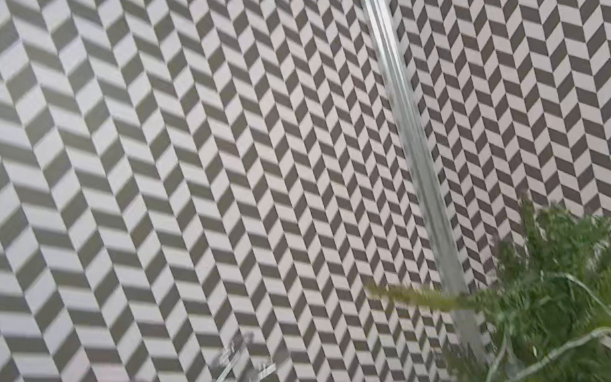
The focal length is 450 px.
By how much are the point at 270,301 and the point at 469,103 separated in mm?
409

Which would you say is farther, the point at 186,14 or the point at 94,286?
the point at 186,14

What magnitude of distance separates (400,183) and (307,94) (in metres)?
0.22

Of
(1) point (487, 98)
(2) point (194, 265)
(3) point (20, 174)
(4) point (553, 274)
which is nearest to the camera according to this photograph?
(4) point (553, 274)

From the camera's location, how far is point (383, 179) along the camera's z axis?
2.369ft

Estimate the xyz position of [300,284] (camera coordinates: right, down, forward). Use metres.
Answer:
(-0.003, 0.119, 0.614)

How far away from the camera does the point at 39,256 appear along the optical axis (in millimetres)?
460

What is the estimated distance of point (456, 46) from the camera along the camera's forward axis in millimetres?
658

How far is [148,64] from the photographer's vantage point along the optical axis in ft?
1.72

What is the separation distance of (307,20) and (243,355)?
43.9cm

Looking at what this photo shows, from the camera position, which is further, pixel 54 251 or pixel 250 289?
pixel 250 289

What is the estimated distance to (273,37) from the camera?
2.031 feet

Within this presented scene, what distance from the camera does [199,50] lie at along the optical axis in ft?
1.83

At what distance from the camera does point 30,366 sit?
449 mm

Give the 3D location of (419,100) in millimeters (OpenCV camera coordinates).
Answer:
(199, -145, 743)

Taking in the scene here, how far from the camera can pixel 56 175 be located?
1.544ft

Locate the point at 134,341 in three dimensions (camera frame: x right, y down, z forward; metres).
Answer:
(-0.176, 0.149, 0.498)

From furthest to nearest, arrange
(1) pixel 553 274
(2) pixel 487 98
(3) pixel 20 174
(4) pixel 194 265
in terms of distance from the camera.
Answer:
(2) pixel 487 98, (4) pixel 194 265, (3) pixel 20 174, (1) pixel 553 274

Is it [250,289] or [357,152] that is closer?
[250,289]

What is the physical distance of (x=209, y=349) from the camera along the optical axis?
21.18 inches

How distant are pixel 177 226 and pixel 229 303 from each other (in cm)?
10.8

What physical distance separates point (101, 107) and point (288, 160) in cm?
23.1

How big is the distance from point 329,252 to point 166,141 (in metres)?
0.26
